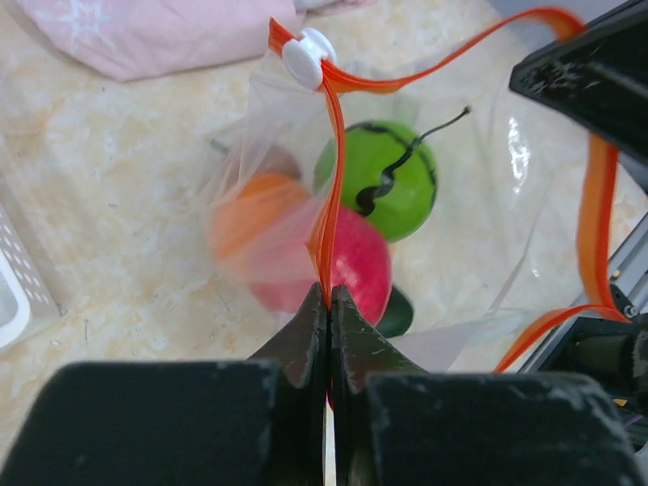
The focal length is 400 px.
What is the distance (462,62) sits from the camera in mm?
478

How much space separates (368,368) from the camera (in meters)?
0.076

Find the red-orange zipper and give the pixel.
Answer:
(336,192)

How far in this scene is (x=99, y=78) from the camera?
0.353 meters

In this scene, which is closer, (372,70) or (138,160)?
(138,160)

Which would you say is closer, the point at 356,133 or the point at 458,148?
the point at 356,133

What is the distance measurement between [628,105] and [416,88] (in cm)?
32.6

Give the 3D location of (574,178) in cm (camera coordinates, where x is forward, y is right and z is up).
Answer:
(48.5, 30.3, 8.0)

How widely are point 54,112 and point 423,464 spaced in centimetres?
41.2

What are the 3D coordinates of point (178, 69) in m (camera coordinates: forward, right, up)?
(0.366, -0.141, 0.163)

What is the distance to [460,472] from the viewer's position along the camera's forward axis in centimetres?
2.9

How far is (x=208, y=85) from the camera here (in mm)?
380

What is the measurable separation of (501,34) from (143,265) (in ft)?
1.668

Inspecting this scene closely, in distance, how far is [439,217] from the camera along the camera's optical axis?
1.370ft

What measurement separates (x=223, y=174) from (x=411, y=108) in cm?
22.4

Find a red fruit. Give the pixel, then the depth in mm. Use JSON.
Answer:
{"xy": [350, 268], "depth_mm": 194}

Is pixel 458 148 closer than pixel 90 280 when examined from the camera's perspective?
No

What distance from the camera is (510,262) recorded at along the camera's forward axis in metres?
0.428

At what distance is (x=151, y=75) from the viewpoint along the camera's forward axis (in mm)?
361
